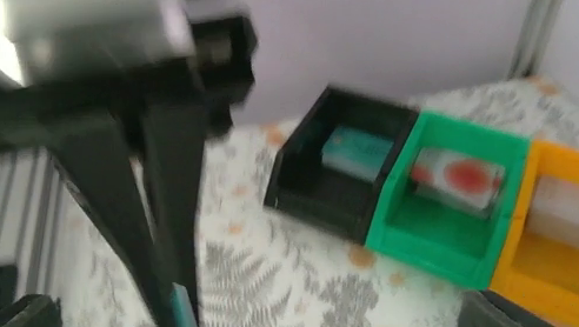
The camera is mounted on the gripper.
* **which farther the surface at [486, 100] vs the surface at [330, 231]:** The surface at [486, 100].
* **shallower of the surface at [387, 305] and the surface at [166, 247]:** The surface at [166, 247].
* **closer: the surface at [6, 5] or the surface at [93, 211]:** The surface at [6, 5].
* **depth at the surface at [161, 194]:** 15.5 centimetres.
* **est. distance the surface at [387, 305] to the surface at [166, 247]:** 39.8 centimetres.
